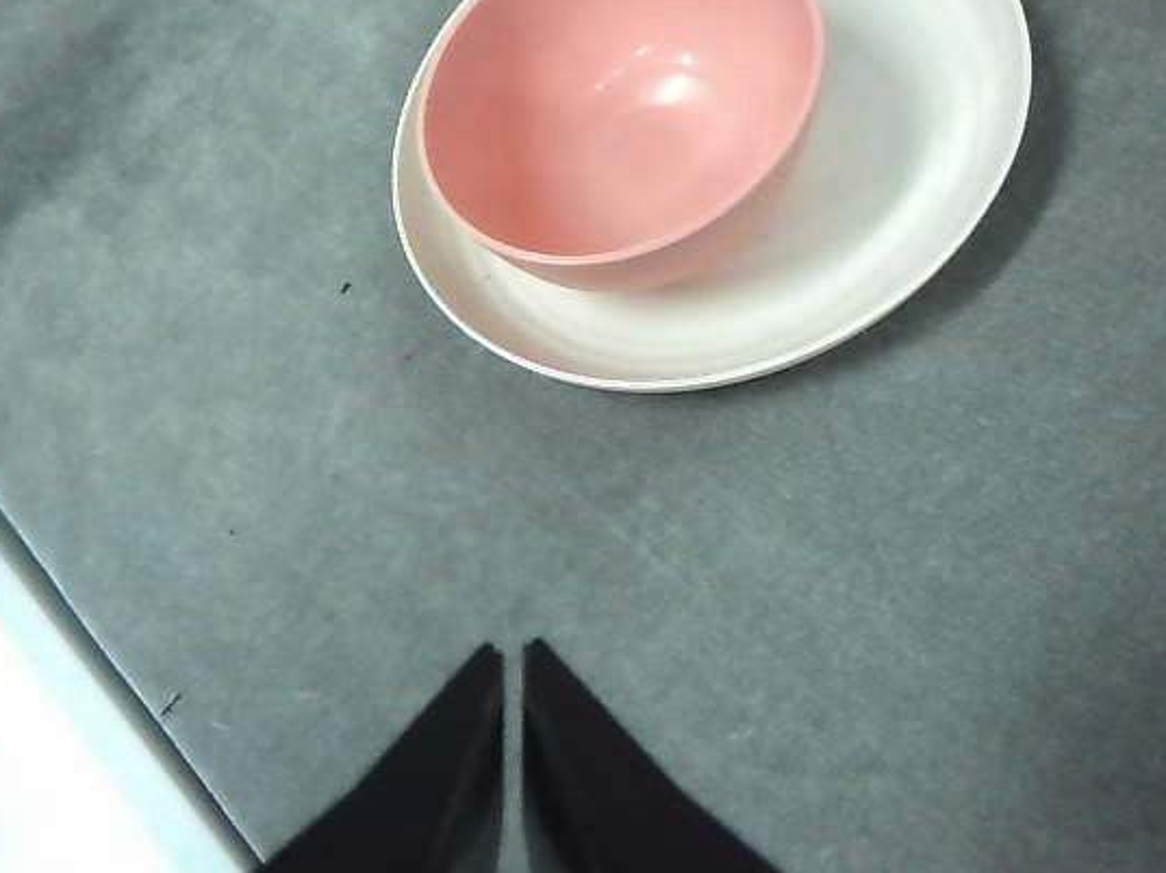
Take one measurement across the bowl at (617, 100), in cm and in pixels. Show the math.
True size ≈ 11.9 cm
Edge pixels: (420, 105), (810, 105)
Size in pixels = 810 − 420 = 390 px
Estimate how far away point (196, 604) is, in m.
0.34
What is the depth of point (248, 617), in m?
0.33
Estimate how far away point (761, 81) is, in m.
0.31
